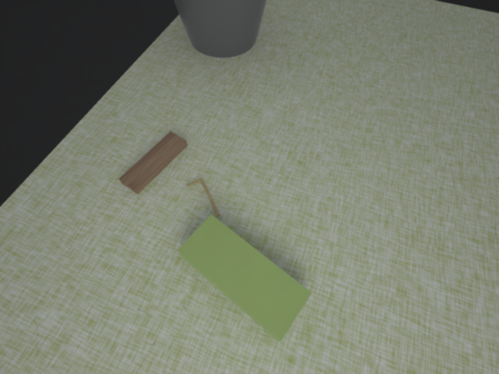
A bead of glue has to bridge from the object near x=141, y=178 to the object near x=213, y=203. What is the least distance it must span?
approximately 3.0 centimeters
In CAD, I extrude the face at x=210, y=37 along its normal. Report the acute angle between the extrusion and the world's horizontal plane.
approximately 12 deg
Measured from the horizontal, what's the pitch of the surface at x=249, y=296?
approximately 0 deg
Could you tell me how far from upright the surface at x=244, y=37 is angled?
approximately 12 deg
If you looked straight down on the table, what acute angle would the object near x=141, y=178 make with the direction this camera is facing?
approximately 32 deg
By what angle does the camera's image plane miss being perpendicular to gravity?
approximately 29 deg
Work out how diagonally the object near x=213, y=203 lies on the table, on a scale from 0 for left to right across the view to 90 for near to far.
approximately 63 deg
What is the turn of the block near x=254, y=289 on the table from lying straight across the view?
approximately 38 deg
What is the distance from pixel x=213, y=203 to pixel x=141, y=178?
approximately 6.9 centimeters
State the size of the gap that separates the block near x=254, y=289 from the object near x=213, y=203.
approximately 0.8 centimeters
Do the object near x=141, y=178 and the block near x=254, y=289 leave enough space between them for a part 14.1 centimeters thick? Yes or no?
no
